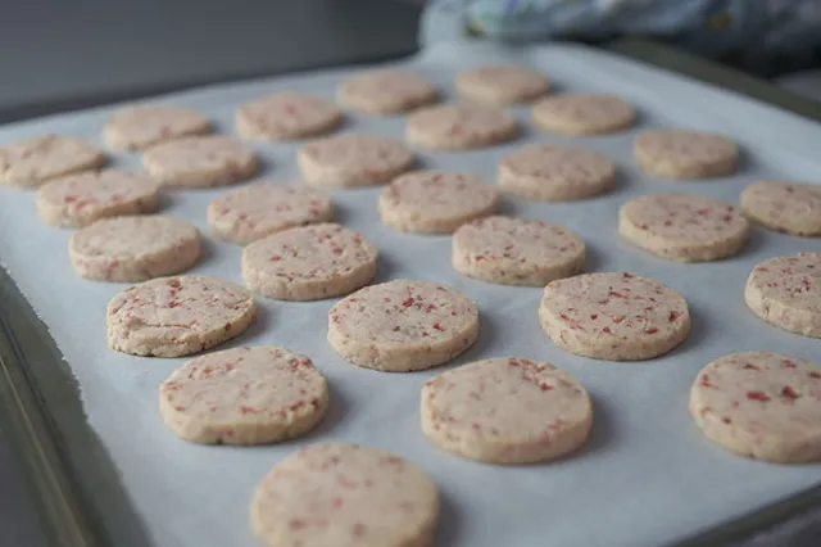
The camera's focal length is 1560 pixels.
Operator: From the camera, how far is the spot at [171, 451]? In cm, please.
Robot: 44.1 cm
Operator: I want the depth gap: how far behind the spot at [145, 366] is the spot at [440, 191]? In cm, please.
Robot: 10.7 cm
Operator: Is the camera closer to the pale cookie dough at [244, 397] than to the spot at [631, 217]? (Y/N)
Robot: Y
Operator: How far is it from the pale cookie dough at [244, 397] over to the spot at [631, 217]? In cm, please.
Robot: 17.9 cm
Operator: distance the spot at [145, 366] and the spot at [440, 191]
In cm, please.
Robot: 15.4 cm
